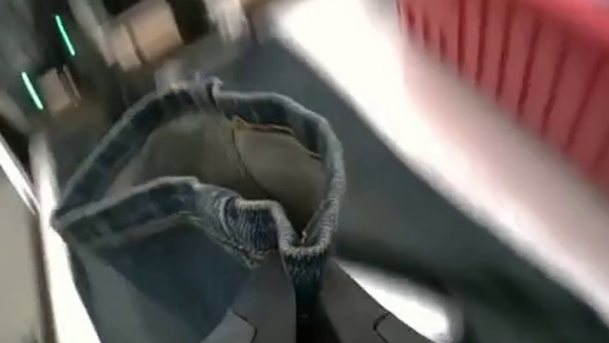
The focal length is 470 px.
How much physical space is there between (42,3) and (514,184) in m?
0.604

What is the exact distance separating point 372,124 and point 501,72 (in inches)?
6.14

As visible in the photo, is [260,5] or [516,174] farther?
[260,5]

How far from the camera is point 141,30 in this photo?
2.163ft

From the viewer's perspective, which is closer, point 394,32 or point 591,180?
point 591,180

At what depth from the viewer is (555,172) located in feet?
1.718

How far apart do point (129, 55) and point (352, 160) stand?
0.345m

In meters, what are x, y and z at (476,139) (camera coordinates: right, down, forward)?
(0.197, -0.036, 0.569)

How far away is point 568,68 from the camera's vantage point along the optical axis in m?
0.447

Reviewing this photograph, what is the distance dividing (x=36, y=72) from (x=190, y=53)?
0.241 metres

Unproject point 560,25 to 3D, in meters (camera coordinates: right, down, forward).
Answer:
(0.214, -0.123, 0.424)

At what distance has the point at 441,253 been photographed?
49.7cm

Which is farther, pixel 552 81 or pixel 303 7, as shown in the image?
pixel 303 7

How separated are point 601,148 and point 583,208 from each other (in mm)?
64

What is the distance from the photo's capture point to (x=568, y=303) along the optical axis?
1.470ft

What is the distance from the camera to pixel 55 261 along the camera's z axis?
0.633 metres

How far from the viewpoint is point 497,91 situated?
0.565m

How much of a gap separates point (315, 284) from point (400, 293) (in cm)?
41.7

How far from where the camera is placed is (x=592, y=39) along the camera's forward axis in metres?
0.404

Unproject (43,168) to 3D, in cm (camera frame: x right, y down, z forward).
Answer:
(-43.4, -0.6, 72.8)

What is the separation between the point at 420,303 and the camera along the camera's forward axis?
0.469 m
